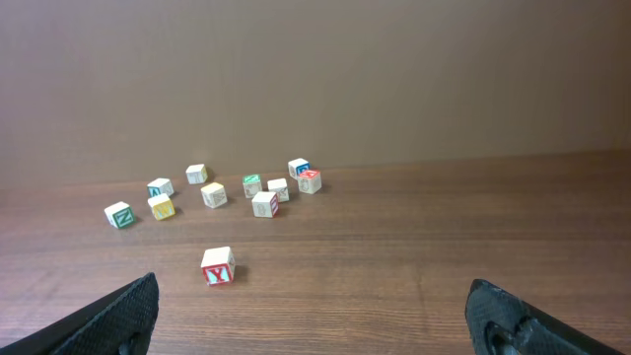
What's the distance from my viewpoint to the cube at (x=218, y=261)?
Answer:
~36.7 cm
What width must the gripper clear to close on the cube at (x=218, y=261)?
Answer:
~3.6 cm
